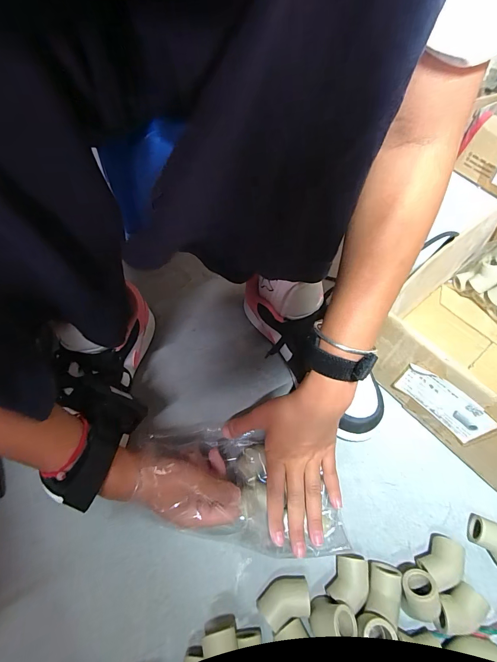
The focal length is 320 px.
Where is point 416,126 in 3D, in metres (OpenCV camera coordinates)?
(0.112, -0.137, 0.216)

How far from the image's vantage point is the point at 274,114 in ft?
0.54

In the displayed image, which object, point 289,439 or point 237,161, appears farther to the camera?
point 289,439

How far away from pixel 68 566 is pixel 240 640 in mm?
182

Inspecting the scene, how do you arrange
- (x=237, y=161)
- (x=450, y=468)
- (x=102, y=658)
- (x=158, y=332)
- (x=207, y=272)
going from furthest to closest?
1. (x=207, y=272)
2. (x=158, y=332)
3. (x=450, y=468)
4. (x=102, y=658)
5. (x=237, y=161)

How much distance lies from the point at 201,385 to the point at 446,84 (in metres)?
0.37

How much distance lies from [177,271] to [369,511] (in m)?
0.42

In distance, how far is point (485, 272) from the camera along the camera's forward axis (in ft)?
1.48

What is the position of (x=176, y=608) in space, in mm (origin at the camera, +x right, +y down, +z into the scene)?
(-67, 261, 304)

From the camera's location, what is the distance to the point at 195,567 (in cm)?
32.1

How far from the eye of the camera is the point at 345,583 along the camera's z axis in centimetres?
29.8

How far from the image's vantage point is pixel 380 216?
0.24 metres

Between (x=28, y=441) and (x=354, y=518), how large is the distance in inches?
12.57

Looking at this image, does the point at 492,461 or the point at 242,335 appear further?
the point at 242,335

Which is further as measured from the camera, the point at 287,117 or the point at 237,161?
the point at 237,161

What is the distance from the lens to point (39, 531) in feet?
1.12

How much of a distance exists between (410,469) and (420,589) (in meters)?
0.12

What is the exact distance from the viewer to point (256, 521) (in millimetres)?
319

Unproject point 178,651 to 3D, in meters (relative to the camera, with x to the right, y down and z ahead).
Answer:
(-0.062, 0.286, 0.287)

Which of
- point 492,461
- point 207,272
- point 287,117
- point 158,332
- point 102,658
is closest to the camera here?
point 287,117

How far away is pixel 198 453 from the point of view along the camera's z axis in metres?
0.34

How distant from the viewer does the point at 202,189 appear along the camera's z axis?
19.8 cm

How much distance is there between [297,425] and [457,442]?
202mm
